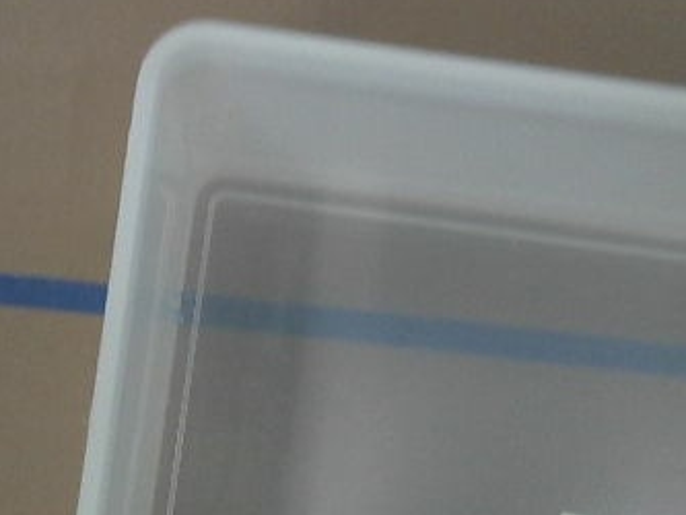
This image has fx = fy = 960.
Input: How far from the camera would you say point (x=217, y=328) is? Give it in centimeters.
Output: I'd say 29.9 centimeters.
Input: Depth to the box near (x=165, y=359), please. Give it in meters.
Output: Close to 0.292 meters.
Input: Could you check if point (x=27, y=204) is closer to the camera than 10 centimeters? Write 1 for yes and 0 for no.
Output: 0
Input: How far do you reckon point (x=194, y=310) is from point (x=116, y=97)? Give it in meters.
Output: Estimated: 0.073 meters.
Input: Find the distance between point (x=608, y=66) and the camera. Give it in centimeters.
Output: 32.8 centimeters or so.
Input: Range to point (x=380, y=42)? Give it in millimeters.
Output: It's about 319 millimeters away.
